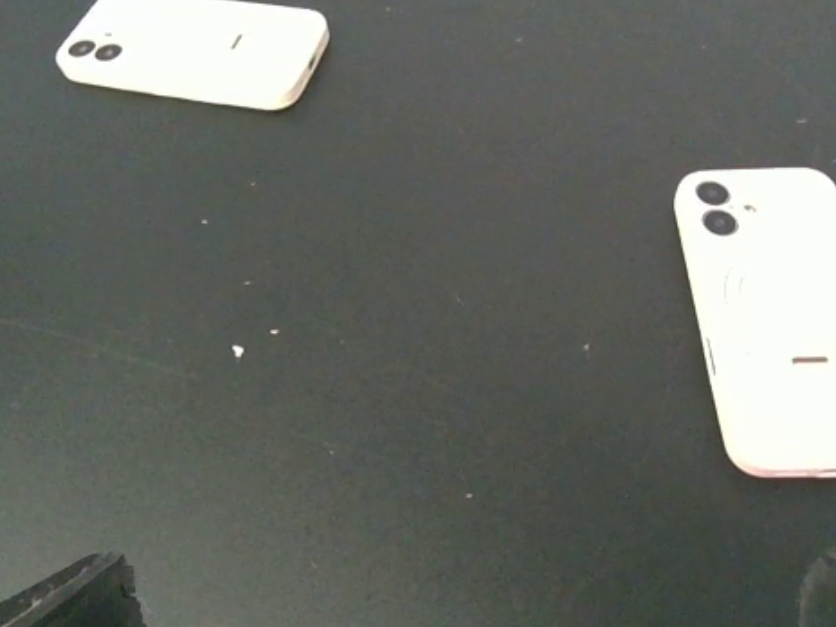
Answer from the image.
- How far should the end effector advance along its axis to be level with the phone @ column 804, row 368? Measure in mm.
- approx. 182 millimeters
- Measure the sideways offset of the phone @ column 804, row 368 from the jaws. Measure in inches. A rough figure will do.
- right: 5 inches
